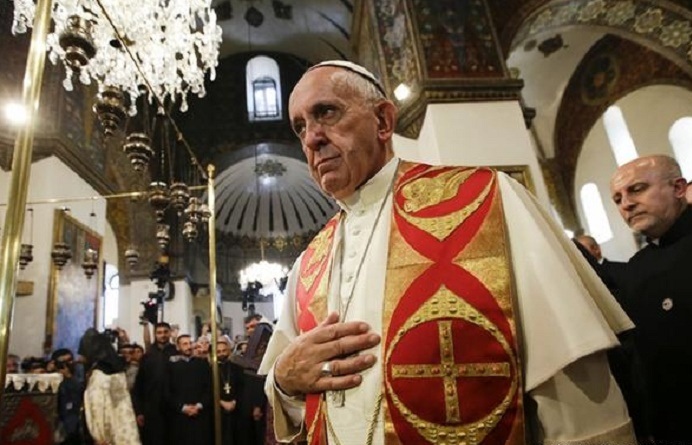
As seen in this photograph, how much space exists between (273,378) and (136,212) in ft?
38.9

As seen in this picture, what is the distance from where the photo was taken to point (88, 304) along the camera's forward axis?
27.3 ft

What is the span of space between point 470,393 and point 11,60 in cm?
883

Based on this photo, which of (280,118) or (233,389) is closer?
(233,389)

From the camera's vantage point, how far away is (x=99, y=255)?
8742 millimetres

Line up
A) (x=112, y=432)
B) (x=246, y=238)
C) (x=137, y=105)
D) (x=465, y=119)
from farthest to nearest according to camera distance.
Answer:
(x=246, y=238) → (x=137, y=105) → (x=465, y=119) → (x=112, y=432)

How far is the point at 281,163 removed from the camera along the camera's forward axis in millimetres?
18172

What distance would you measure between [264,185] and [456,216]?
62.1 ft

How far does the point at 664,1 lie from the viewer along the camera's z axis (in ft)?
22.9

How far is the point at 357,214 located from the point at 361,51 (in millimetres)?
8536

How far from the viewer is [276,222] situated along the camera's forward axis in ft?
68.3

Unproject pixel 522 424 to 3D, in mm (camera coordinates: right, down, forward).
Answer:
(384, 439, 1009)

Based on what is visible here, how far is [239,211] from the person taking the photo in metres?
19.9

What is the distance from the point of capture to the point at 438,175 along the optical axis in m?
1.45

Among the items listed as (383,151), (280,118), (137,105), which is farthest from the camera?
(280,118)

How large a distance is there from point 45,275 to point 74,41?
5.90 m

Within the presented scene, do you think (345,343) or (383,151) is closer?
(345,343)

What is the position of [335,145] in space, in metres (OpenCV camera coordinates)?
(-0.03, -0.23, 1.41)

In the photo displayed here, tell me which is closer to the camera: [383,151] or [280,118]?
[383,151]

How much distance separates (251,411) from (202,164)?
10.1 m

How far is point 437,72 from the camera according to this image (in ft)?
21.1

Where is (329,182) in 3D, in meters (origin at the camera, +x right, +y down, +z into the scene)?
(-0.05, -0.12, 1.45)

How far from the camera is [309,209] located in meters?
20.5
